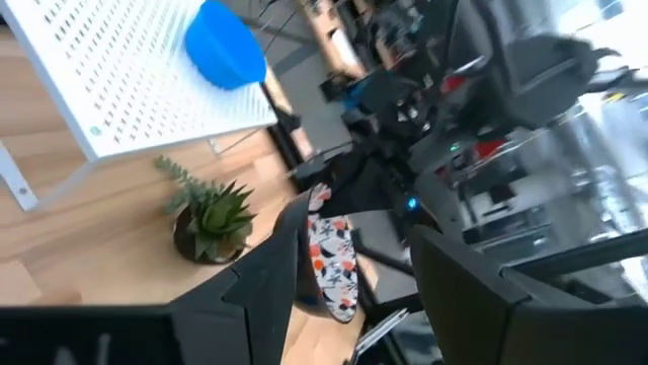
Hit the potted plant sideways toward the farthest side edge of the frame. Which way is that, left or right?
right
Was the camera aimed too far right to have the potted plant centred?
yes
